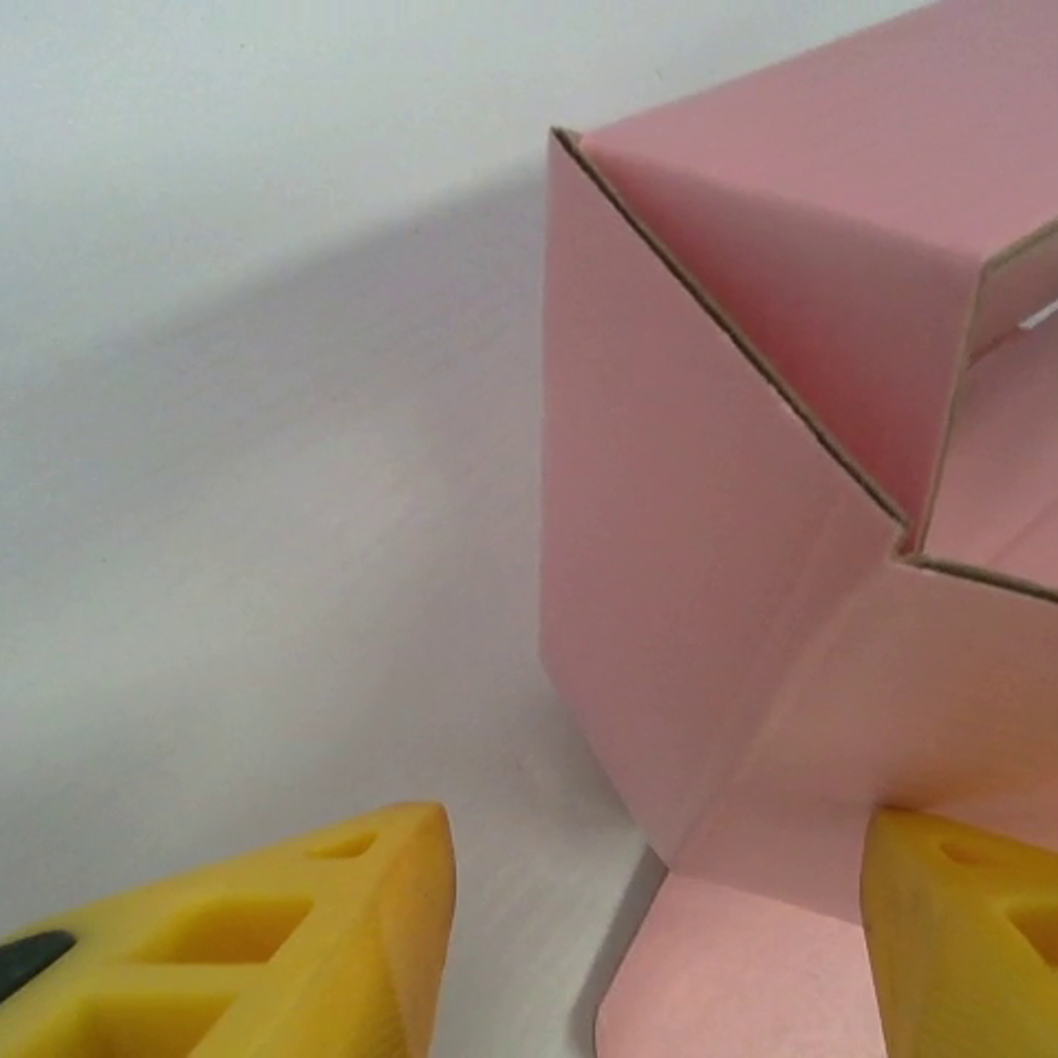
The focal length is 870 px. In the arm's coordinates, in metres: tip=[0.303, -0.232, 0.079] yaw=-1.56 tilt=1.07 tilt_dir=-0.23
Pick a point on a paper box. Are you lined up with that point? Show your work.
Paper box: pixel (856, 567)
Spot straight below the gripper: (524, 927)
Offset right in the image ≈ -0.004 m
Offset up in the image ≈ 0.011 m
Image right, in the arm's axes = (cos(yaw), sin(yaw)) = (cos(-1.56), sin(-1.56)) = (0.011, -1.000)
Image up, in the arm's axes = (-sin(yaw), cos(yaw)) = (1.000, 0.011)
Move = offset right × image right + offset up × image up = -0.004 × (0.011, -1.000) + 0.011 × (1.000, 0.011) = (0.011, 0.004) m
Goal = tip + move = (0.303, -0.232) + (0.011, 0.004) = (0.314, -0.228) m
Length of the move = √(0.011² + 0.004²) = 0.012 m
Lined up (within 0.02 m)? 0.012 < 0.02, so yes
